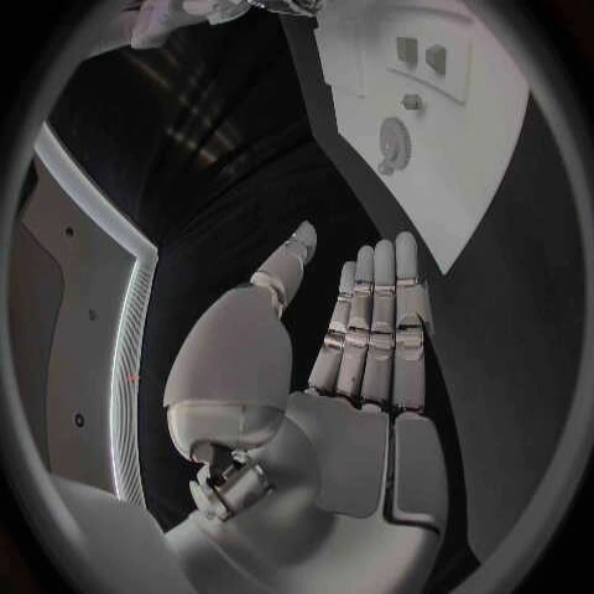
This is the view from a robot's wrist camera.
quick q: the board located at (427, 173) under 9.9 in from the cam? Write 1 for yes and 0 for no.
1
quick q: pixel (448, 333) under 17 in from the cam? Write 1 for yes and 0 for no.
1
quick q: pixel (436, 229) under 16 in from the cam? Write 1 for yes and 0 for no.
1
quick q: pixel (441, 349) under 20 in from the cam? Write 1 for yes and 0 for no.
1
